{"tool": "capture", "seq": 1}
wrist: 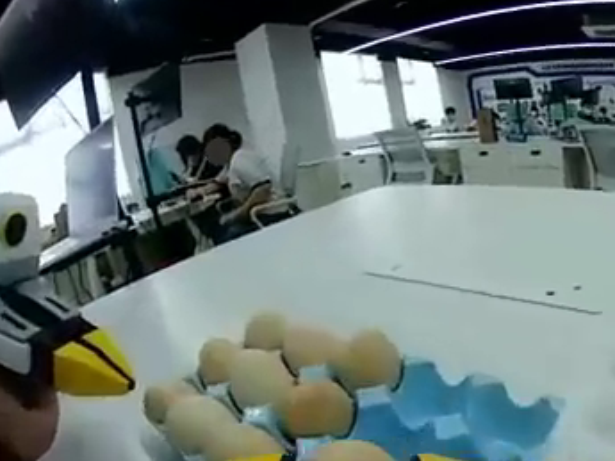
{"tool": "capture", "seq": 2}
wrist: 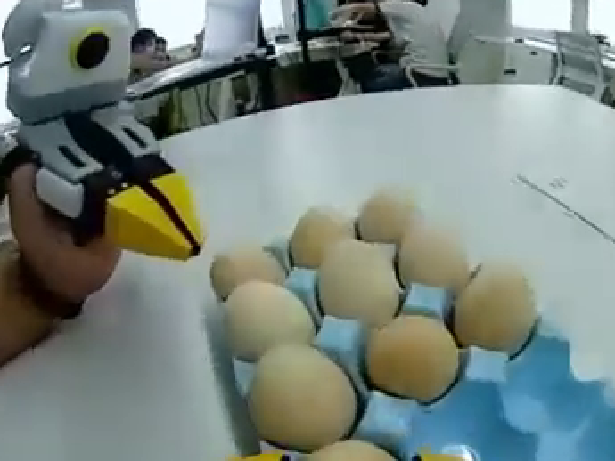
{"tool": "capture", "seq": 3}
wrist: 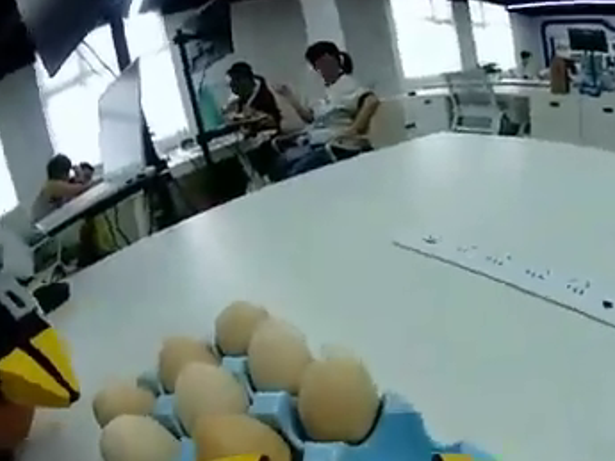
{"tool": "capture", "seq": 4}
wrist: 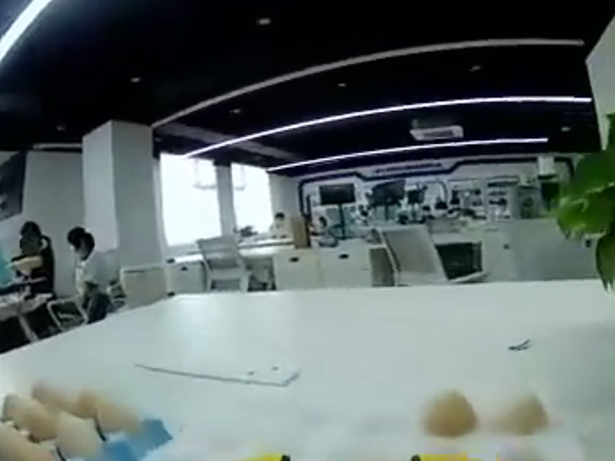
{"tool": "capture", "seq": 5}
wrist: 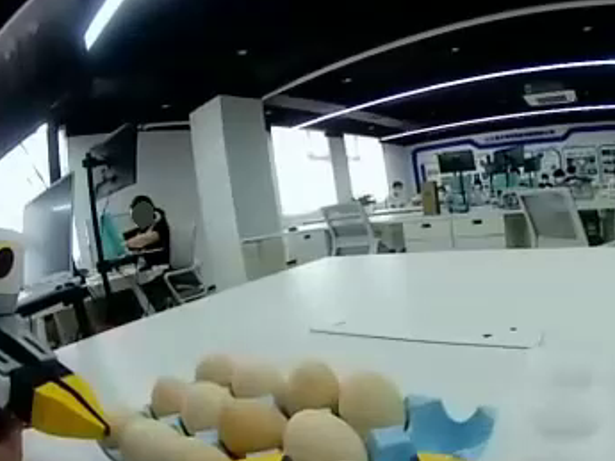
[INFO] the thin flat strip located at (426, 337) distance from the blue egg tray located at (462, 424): 0.21 metres.
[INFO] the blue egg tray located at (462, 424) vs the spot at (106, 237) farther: The spot at (106, 237).
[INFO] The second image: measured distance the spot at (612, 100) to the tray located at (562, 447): 2.99 metres.
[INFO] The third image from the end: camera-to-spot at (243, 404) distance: 0.17 metres.
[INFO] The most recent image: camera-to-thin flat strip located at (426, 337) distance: 0.39 metres.
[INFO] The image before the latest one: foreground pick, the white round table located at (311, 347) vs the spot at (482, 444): The spot at (482, 444).
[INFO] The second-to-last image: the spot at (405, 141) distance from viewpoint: 5.14 metres.
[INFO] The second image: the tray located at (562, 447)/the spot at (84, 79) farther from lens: The spot at (84, 79).
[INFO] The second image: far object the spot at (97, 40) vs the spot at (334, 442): The spot at (97, 40).
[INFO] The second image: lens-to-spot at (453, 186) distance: 0.35 metres.
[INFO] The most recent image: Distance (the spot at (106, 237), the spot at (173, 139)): 3.48 metres.
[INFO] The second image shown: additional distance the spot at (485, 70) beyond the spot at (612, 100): 1.15 metres.
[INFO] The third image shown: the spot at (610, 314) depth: 0.20 metres.
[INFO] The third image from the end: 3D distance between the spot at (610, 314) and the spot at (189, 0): 5.06 metres.
